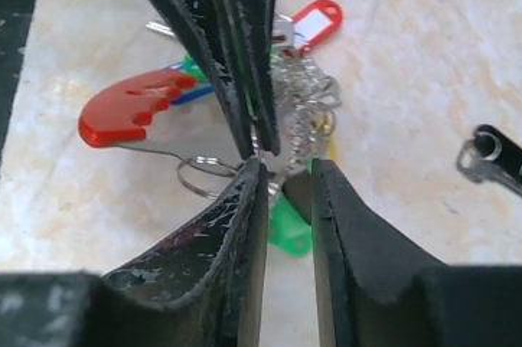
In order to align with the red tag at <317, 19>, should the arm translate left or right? Right
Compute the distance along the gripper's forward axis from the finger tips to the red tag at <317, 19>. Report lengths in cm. 17.3 cm
